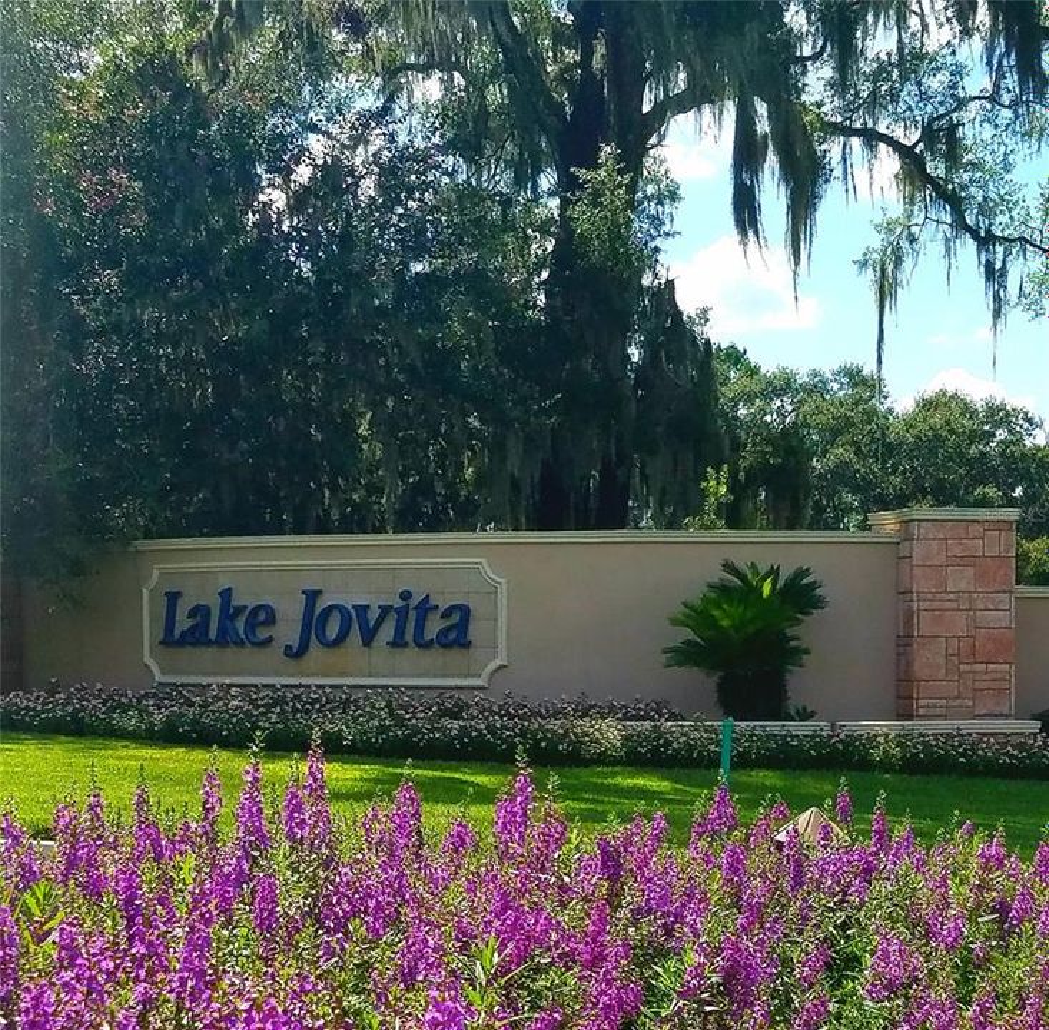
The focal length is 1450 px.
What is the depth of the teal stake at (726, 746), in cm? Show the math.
Opposite edges: (728, 717), (723, 783)
Real size ≈ 36.1 cm
Apparent size = √((728 - 723)² + (783 - 717)²) = 66 px
Distance from the camera = focal length × real size / apparent size = 1450 × 36.1 / 66 = 793.1 cm
